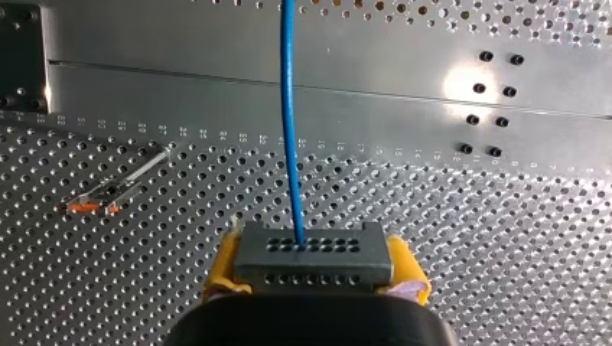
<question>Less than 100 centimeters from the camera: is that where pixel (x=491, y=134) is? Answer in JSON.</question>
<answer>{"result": true}</answer>
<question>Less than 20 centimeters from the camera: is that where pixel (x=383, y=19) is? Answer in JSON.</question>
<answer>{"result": false}</answer>
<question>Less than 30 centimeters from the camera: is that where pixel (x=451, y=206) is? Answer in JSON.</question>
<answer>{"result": false}</answer>
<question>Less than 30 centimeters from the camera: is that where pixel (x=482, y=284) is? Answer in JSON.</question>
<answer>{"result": false}</answer>
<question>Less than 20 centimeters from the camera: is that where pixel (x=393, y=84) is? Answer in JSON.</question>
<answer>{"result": false}</answer>
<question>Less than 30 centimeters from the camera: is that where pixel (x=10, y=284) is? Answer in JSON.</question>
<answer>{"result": false}</answer>
